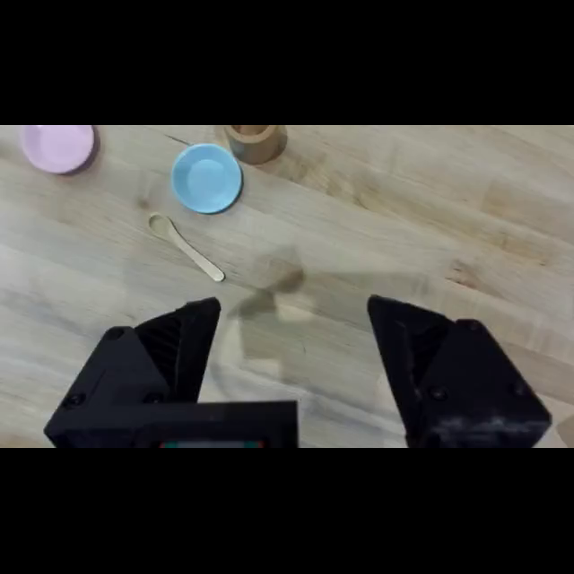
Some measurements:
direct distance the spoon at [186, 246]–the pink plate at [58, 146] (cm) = 18
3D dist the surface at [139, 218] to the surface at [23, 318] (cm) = 17
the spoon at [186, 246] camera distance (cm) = 38
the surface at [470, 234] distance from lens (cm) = 40
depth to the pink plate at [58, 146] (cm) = 37
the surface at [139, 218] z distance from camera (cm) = 38
